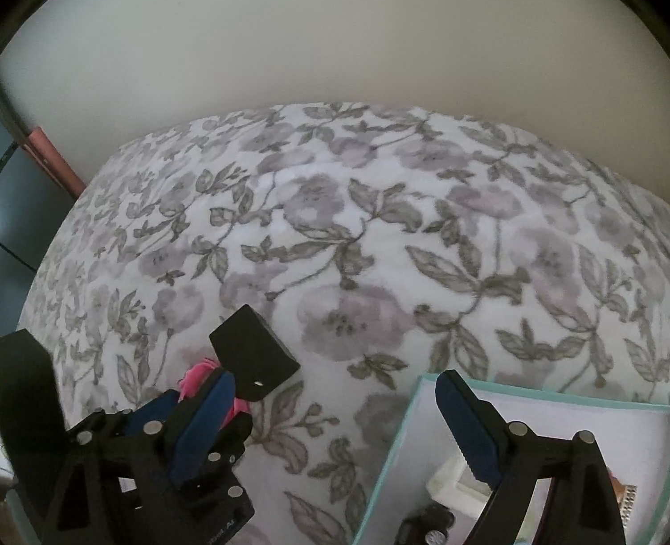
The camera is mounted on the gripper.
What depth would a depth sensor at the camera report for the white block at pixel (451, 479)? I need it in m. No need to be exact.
0.10
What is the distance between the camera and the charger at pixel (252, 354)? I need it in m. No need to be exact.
0.16
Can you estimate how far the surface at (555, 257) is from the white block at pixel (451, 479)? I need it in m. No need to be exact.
0.19
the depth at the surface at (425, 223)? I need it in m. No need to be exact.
0.21
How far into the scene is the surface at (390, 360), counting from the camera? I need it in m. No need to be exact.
0.17
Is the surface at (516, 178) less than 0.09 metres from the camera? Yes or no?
no
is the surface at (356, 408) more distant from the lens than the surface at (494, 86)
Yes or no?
no
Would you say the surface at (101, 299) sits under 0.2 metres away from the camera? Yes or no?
no
